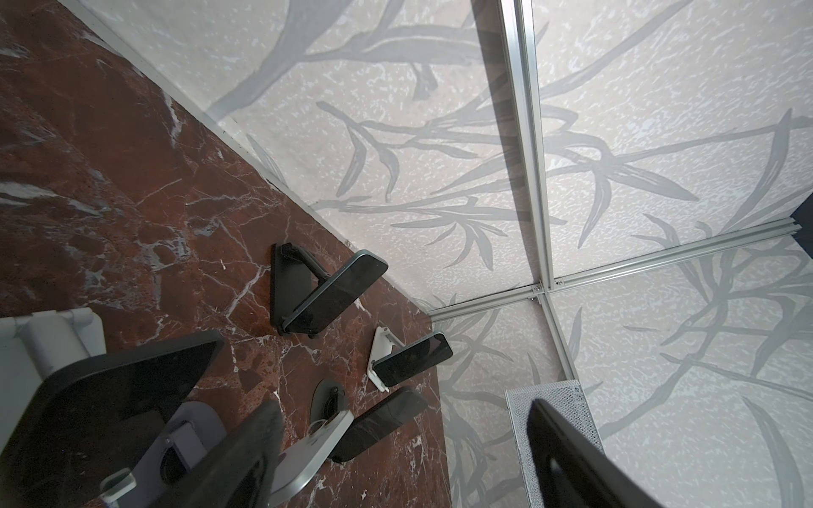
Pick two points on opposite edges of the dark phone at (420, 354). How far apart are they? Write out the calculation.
True size ≈ 14.5 cm
Edge pixels: (378, 376), (447, 342)
Apparent size = √((447 − 378)² + (376 − 342)²) = 77 px
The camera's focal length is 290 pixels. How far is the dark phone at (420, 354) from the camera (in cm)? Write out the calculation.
Distance from the camera = focal length × true size / apparent size = 290 × 14.5 / 77 = 54.6 cm
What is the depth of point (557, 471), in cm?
7.8
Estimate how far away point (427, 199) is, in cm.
57.0
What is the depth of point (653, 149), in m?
0.506
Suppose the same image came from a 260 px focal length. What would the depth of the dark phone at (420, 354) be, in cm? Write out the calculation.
Distance from the camera = focal length × true size / apparent size = 260 × 14.5 / 77 = 49.0 cm
